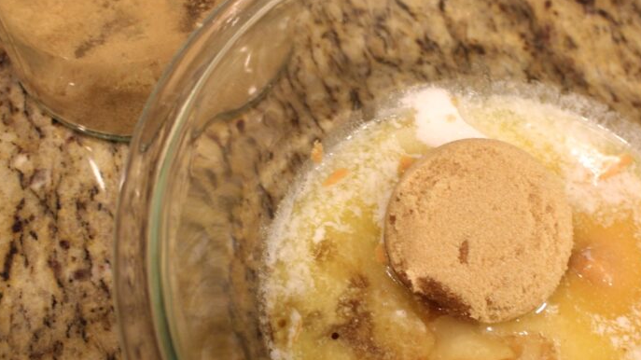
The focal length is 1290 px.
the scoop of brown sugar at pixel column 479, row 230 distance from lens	49 cm
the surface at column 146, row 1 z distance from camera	49 cm
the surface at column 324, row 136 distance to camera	55 cm
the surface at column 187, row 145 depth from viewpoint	48 cm
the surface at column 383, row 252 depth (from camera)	51 cm
